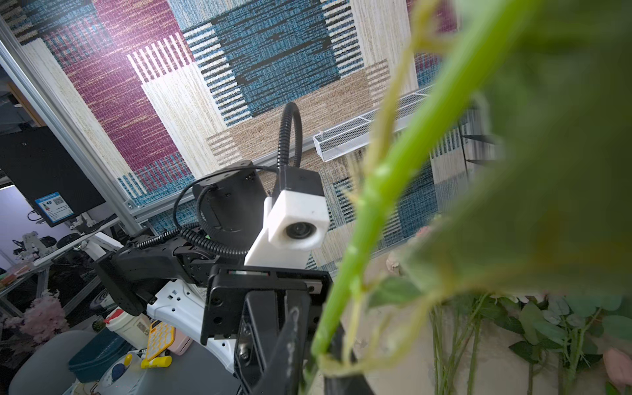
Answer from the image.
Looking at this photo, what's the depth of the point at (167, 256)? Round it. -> approximately 33 cm
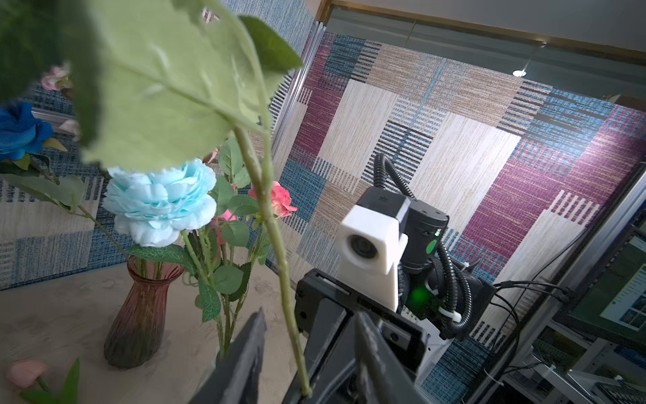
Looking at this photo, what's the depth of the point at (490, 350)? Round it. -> approximately 66 cm
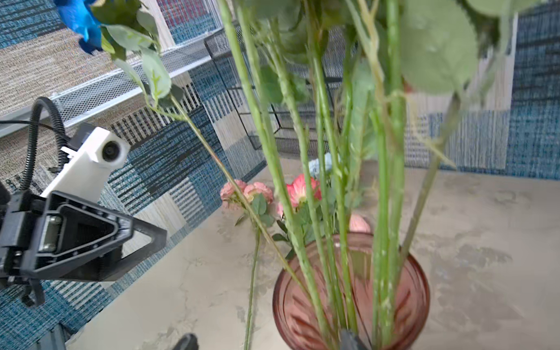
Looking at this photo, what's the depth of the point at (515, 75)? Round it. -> approximately 47 cm
